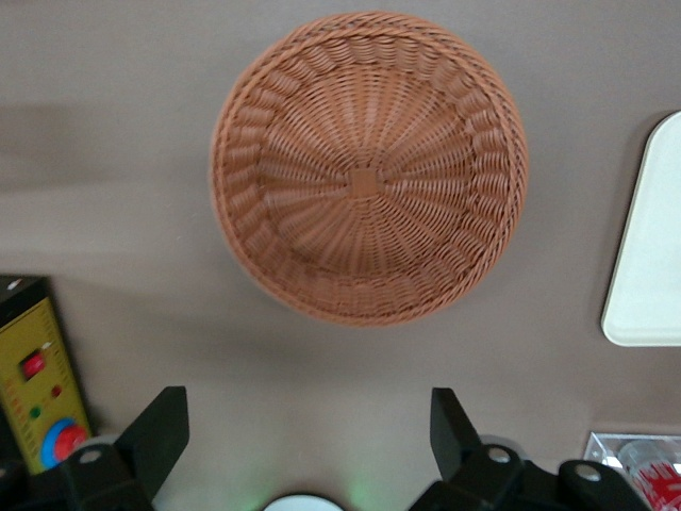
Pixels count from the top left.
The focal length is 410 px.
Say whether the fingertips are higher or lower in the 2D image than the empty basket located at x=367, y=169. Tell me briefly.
The fingertips are lower in the 2D image.

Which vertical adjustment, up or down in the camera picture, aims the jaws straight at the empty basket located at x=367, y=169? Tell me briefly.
Shift up.

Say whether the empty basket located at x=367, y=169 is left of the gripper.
No

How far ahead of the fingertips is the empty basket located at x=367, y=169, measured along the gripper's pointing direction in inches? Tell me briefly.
11 inches or so.

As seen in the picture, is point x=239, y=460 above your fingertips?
No.

